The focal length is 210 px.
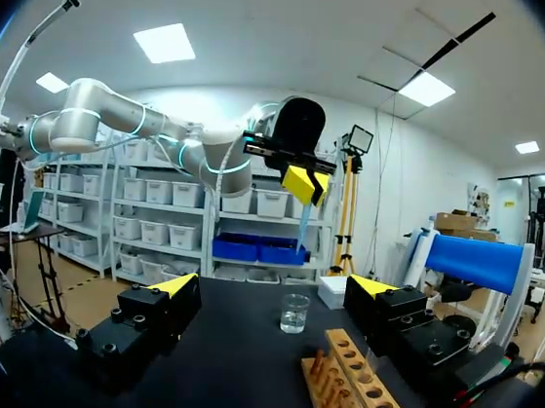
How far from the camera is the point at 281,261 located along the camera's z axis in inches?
71.05

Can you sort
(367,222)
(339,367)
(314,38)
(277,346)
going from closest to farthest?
(339,367) < (277,346) < (314,38) < (367,222)

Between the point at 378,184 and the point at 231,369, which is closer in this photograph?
the point at 231,369

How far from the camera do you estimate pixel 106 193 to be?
1959 mm

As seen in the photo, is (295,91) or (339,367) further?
(295,91)

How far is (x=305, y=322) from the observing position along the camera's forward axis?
468mm

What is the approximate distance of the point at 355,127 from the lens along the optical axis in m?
1.586

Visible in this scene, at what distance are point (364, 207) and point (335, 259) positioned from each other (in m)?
0.992

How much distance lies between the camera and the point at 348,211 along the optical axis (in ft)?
7.705

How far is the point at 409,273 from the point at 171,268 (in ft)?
6.762

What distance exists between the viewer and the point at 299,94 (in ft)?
8.116

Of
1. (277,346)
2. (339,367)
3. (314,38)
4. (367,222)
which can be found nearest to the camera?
(339,367)

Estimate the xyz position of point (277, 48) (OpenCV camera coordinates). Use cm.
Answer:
(4.6, -159.5, 166.2)

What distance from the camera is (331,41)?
143.6 centimetres

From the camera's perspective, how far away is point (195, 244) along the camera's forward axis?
1.955 meters

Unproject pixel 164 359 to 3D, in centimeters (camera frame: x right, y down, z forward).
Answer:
(-19.8, 28.3, 25.3)

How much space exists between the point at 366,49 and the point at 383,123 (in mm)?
1387

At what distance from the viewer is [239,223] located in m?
2.381

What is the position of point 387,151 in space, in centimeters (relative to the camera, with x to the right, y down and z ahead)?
(163.5, -75.3, 253.6)

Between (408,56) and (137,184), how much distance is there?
3091mm

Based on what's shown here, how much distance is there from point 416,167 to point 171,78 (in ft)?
12.578

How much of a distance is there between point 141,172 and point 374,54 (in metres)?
3.013

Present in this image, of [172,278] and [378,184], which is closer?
[172,278]
